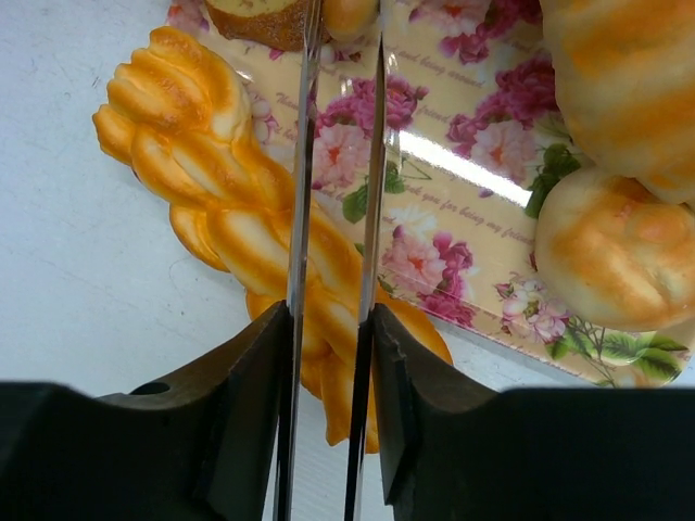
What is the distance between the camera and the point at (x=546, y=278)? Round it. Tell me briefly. Maybe 8 in.
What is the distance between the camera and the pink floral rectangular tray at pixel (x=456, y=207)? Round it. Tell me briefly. Maybe 8 in.
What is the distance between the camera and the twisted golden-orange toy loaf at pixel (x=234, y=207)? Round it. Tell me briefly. Maybe 8 in.
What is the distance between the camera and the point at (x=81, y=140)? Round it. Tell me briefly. Maybe 10 in.
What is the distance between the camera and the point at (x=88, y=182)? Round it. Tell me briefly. Maybe 10 in.
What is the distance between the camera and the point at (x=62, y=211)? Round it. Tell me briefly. Maybe 10 in.
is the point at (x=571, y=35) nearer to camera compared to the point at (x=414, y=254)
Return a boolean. True
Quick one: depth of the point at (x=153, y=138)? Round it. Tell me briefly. Looks like 8 in.
